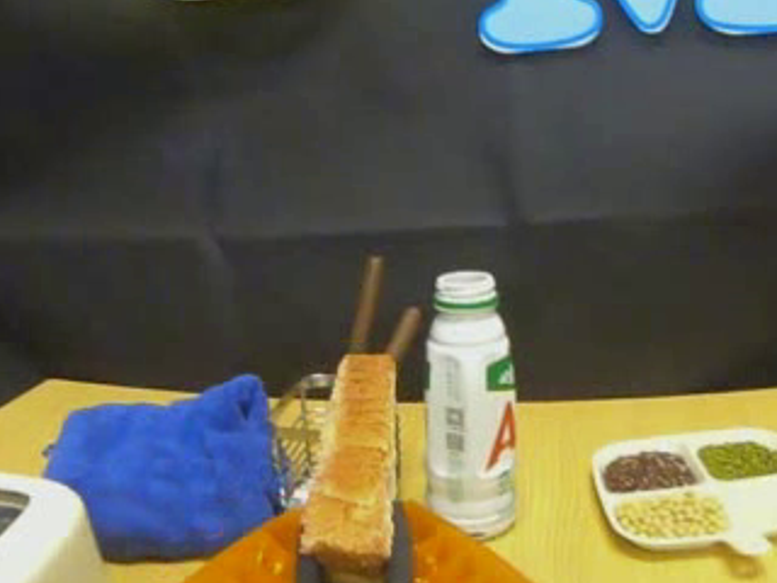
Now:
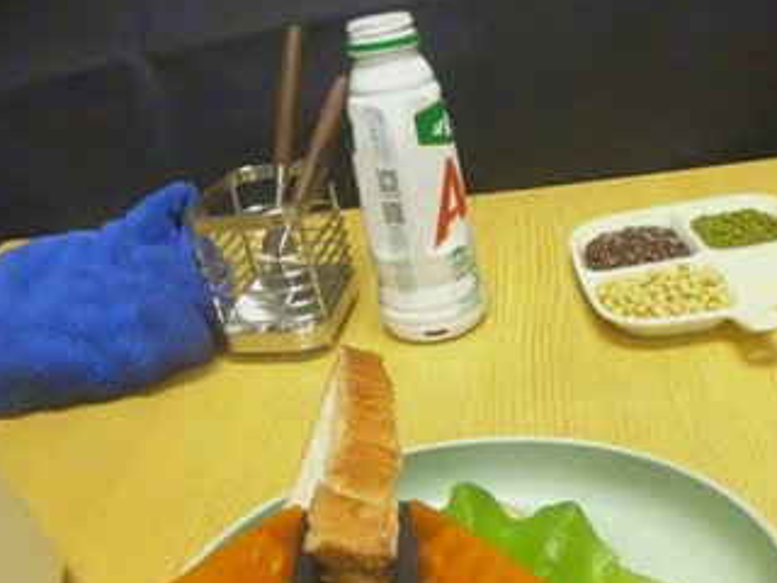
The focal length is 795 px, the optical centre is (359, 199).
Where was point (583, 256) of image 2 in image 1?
[604, 476]
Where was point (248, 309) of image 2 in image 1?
[305, 492]
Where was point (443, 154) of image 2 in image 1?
[504, 398]
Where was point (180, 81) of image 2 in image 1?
[244, 266]
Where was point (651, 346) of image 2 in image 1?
[656, 558]
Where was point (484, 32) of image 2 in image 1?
[532, 262]
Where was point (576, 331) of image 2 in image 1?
[593, 540]
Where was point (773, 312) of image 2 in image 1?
[759, 538]
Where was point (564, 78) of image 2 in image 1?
[598, 300]
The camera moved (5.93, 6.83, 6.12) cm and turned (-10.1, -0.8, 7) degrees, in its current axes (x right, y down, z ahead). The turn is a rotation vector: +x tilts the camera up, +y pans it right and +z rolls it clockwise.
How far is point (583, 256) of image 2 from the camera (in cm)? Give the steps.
Match in image 1: (604, 476)
Lens distortion: too large to triangulate
Depth by eye ≈ 48.4 cm
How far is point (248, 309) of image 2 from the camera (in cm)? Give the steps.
Match in image 1: (305, 492)
Lens distortion: too large to triangulate
Depth by eye ≈ 45.3 cm
